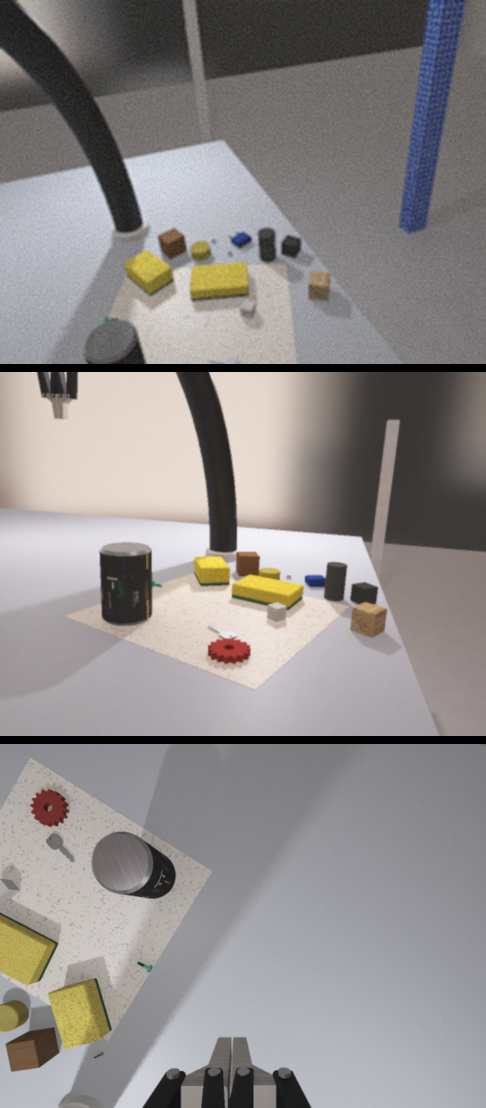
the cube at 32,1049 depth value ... 39.3 cm
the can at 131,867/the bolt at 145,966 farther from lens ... the bolt
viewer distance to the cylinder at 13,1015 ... 41.3 cm
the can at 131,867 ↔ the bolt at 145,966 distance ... 17.4 cm
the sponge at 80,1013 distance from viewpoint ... 39.7 cm
